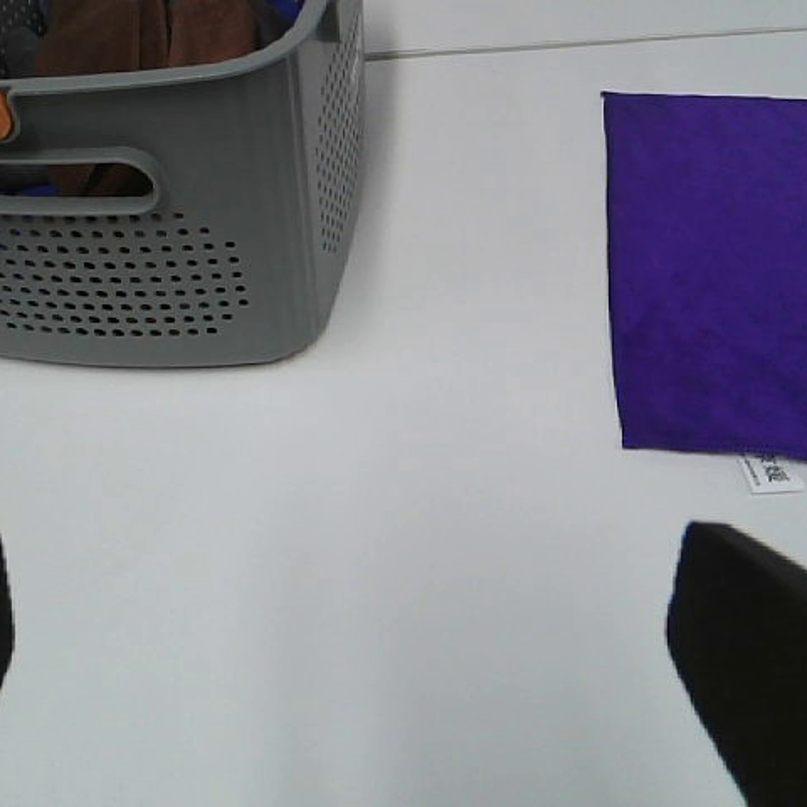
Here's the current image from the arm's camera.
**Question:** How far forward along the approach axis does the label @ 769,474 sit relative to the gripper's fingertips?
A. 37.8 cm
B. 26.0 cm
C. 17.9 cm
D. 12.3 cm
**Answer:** B

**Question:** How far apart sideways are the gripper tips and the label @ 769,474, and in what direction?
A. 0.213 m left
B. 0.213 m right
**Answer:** B

